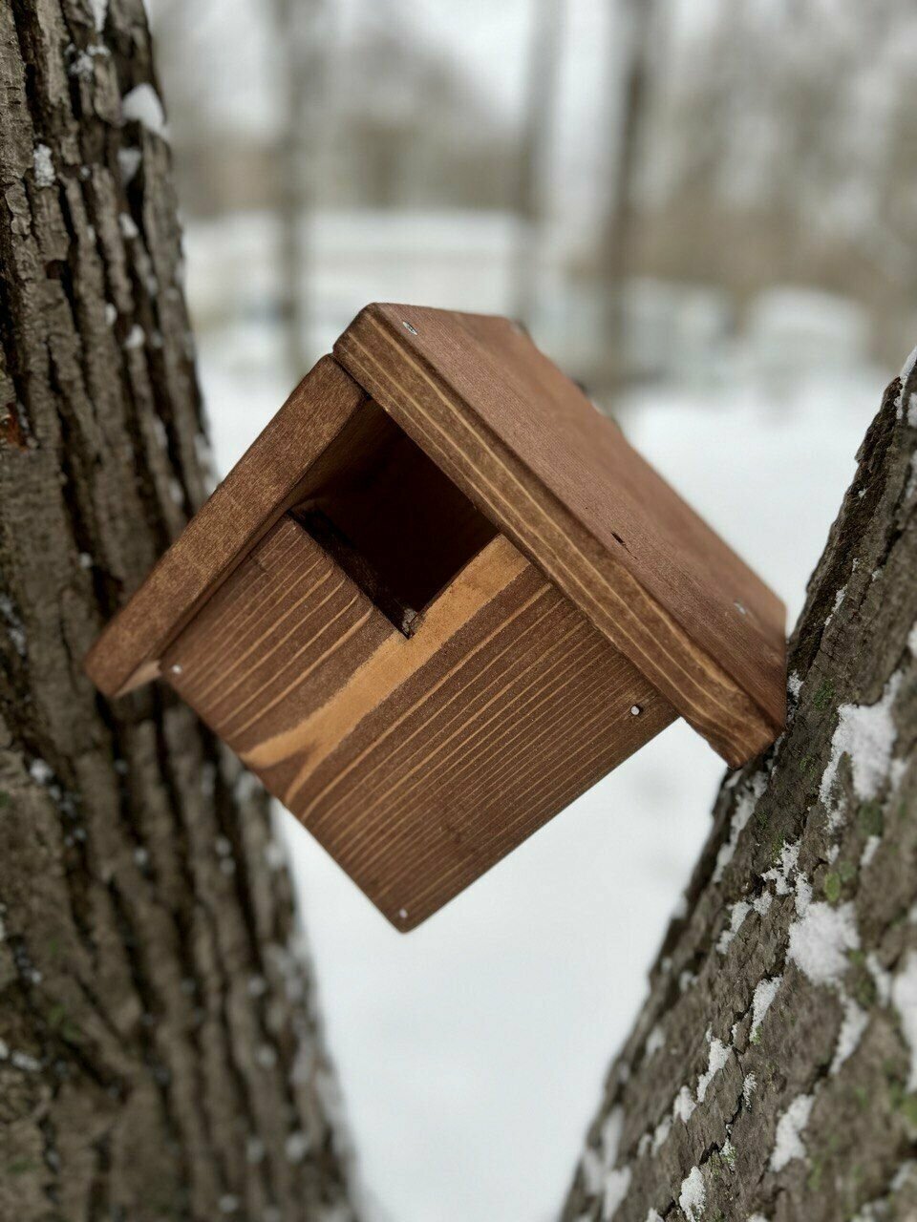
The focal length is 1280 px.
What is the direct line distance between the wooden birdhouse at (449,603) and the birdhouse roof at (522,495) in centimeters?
5.9
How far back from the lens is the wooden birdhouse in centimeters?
47.0
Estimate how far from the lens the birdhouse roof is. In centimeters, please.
43.1
